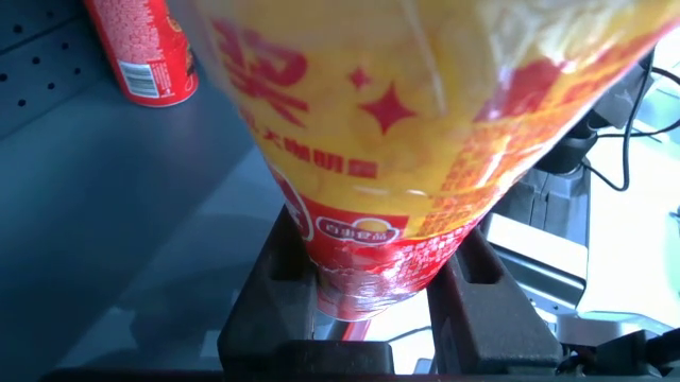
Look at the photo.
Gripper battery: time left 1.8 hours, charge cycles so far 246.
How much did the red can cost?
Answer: The photo doesn't show what the can cost.
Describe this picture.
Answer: A close-up view shows a yellow and red food package with Chinese writing between dark gripper fingers, with a red can on a grey surface and some black cables in the background.
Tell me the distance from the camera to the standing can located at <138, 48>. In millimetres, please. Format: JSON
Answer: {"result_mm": 258}
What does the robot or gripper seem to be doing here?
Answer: Grasping a food package
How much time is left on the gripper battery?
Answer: 1.8 hours
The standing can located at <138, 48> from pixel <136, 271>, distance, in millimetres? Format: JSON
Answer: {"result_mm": 165}
